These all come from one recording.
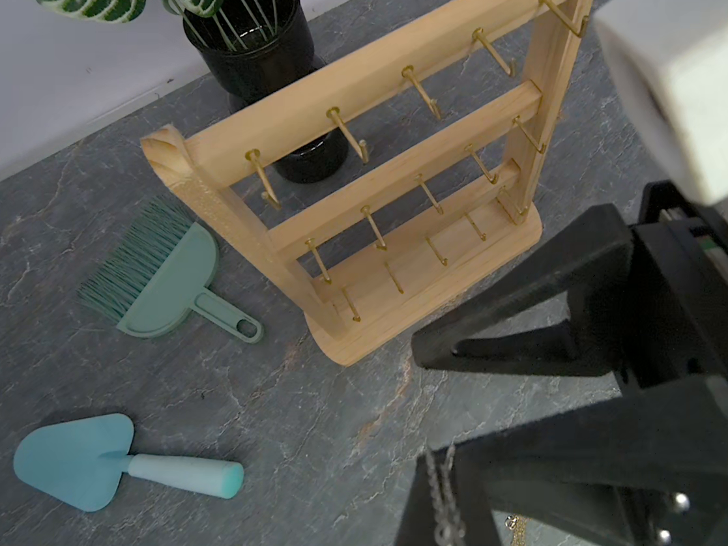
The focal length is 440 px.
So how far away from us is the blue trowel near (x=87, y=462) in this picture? 44.6 cm
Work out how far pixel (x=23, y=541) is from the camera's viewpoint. 44.6 cm
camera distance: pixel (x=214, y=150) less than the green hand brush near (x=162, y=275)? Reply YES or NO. YES
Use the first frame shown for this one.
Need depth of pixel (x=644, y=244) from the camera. 11.2 cm
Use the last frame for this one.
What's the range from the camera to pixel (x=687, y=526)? 9.4 cm
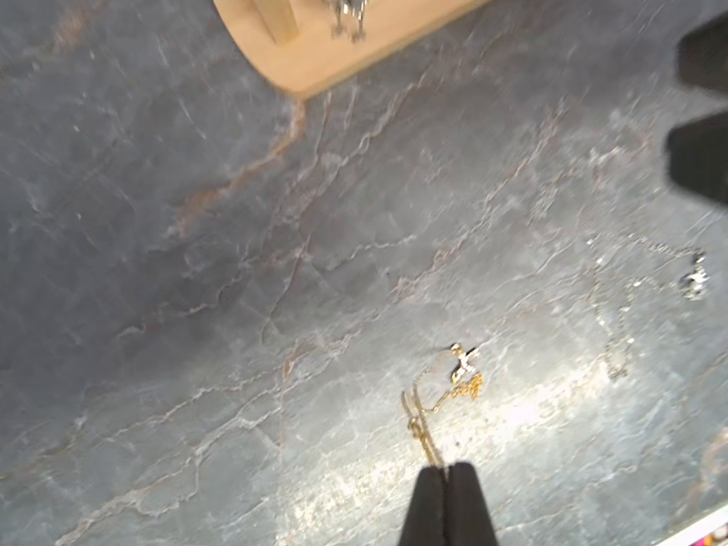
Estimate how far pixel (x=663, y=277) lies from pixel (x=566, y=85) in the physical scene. 11.6 cm
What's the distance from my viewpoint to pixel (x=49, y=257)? 23.5 cm
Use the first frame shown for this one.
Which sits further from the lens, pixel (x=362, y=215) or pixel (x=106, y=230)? Pixel (x=106, y=230)
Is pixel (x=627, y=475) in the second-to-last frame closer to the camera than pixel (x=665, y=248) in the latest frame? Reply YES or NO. YES
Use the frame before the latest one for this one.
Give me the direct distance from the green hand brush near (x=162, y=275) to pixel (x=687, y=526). 49.0 cm
